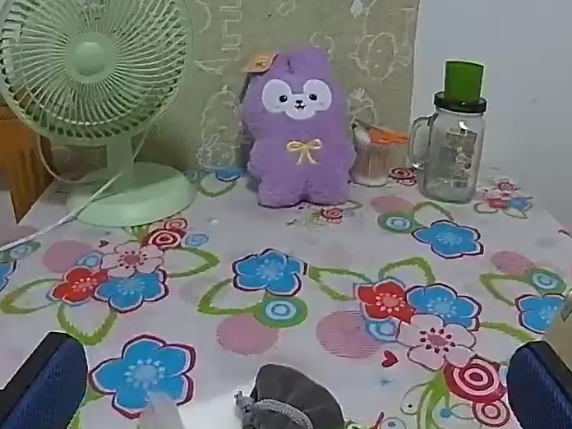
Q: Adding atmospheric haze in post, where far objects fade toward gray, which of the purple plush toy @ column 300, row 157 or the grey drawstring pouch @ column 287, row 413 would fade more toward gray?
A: The purple plush toy.
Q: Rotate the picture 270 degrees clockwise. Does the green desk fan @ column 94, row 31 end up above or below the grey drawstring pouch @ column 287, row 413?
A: Below.
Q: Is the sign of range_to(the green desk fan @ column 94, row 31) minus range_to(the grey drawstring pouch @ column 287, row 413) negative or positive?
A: Positive.
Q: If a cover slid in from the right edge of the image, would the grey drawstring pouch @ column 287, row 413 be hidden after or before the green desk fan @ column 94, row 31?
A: Before.
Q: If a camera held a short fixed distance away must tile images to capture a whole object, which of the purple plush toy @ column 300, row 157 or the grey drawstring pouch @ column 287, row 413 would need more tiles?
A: The purple plush toy.
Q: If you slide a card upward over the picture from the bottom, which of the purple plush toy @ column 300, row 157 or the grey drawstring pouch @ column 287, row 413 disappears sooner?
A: The grey drawstring pouch.
